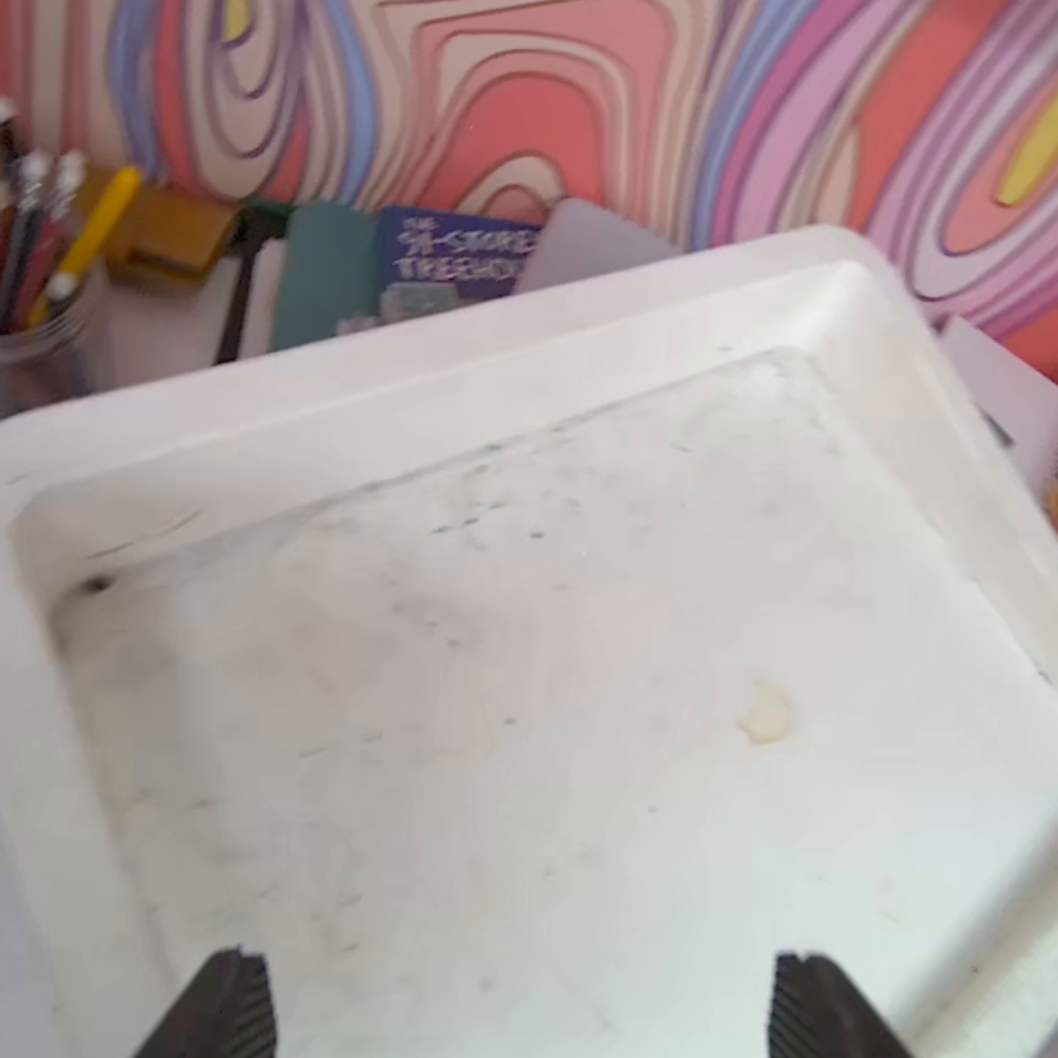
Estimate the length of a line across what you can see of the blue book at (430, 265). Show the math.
Actual size ~ 9.1 cm
Endpoints: (379, 265), (524, 265)
Size in pixels = 524 - 379 = 145 px
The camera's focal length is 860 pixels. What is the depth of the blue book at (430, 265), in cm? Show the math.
Depth = focal length * actual size / size in pixels = 860 * 9.1 / 145 = 54.0 cm
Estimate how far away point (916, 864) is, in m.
0.21
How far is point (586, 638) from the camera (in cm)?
21.6
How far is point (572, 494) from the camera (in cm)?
23.6
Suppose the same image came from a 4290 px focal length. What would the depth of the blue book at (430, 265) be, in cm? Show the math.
Depth = focal length * actual size / size in pixels = 4290 * 9.1 / 145 = 269.2 cm
